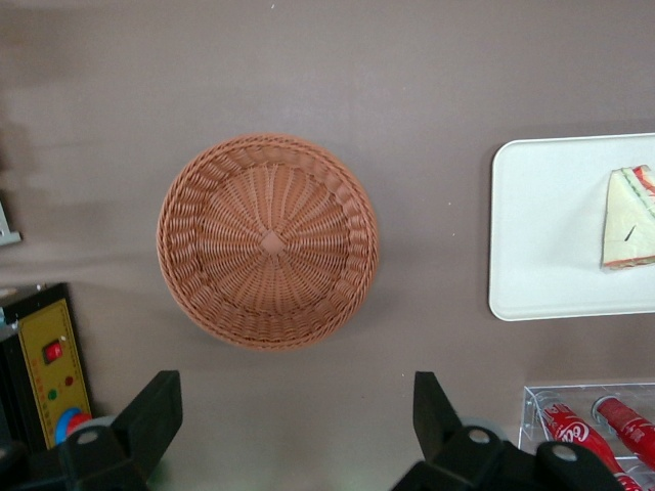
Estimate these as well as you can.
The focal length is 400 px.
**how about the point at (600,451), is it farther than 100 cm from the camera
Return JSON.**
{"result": false}

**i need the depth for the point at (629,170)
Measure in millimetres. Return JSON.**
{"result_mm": 560}

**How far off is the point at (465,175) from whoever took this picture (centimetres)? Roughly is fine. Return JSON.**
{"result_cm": 57}

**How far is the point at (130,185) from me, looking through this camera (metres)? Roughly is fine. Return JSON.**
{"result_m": 0.56}

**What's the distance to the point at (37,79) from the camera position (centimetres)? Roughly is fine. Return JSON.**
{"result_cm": 53}

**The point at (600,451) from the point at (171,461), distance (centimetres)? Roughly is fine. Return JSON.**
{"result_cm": 64}

